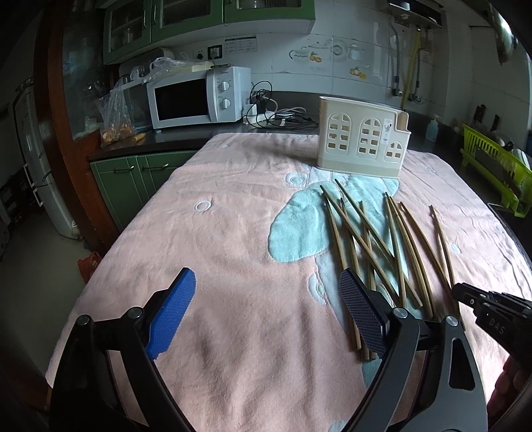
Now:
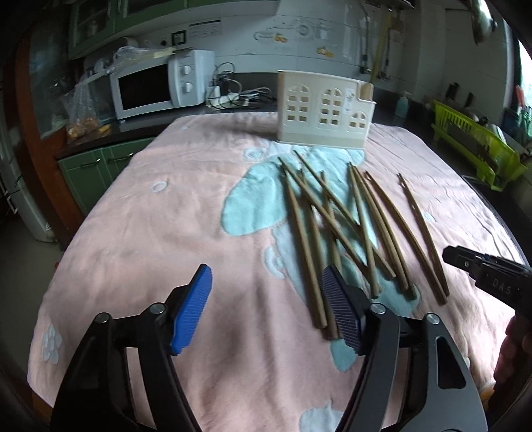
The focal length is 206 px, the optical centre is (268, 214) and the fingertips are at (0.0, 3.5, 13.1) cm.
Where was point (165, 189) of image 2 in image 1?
[210, 209]
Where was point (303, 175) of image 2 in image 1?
[343, 204]
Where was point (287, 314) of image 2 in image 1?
[328, 338]
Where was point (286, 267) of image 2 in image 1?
[328, 294]
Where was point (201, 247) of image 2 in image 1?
[249, 271]
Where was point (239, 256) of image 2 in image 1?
[286, 282]
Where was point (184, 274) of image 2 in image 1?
[234, 296]
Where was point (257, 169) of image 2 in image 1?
[301, 196]
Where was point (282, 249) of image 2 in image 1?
[324, 277]
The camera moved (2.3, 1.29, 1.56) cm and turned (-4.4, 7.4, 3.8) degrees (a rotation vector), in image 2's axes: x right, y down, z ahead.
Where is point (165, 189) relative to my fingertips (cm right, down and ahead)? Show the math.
Same point in image 1: (210, 209)
Lens distortion: too large to triangulate
Estimated depth ≈ 26.4 cm
Right of the camera ≈ -14.5 cm
Down from the camera ≈ -3.6 cm
From the fingertips = (right, down, depth) − fingertips = (-14.5, -3.6, 26.4) − (0.0, 3.5, 13.1) = (-14.5, -7.1, 13.3) cm
Between the fingers? no
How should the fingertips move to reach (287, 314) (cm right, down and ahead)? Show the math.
Same point in image 1: (328, 338)
Lens distortion: too large to triangulate
Estimated depth ≈ 14.8 cm
Right of the camera ≈ 1.5 cm
Down from the camera ≈ 7.9 cm
From the fingertips = (right, down, depth) − fingertips = (1.5, 7.9, 14.8) − (0.0, 3.5, 13.1) = (1.5, 4.4, 1.7) cm
Between the fingers? no
